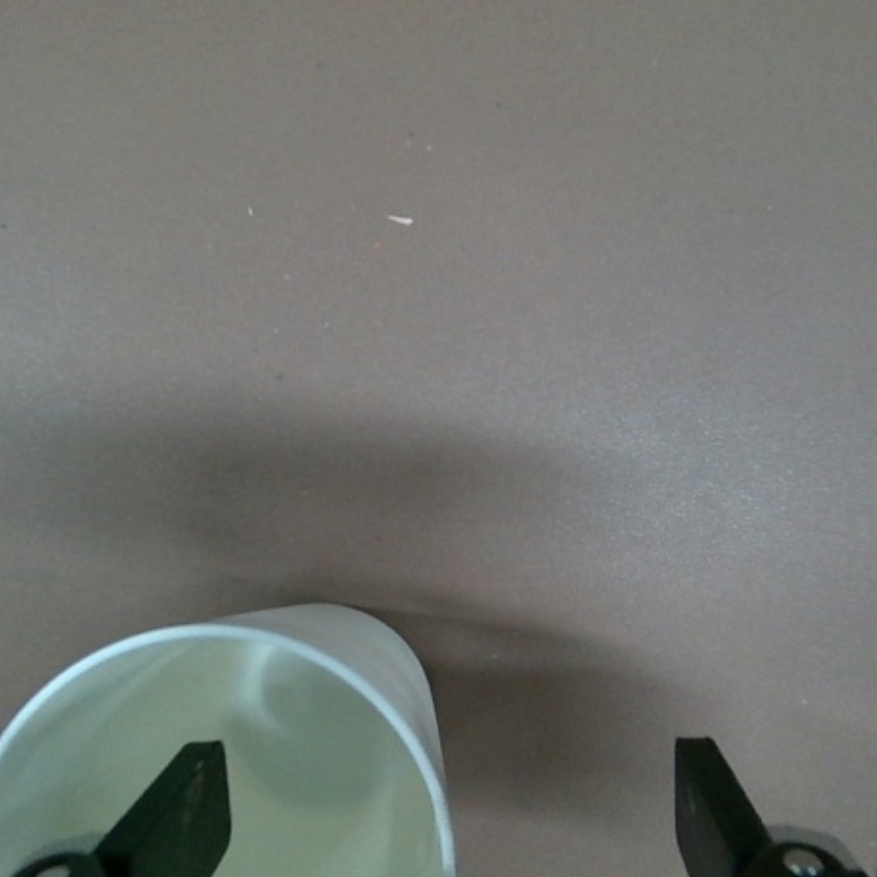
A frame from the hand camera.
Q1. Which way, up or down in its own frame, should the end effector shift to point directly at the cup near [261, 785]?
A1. Down.

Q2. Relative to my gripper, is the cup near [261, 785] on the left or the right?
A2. Left.

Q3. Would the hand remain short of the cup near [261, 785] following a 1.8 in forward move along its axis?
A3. No.

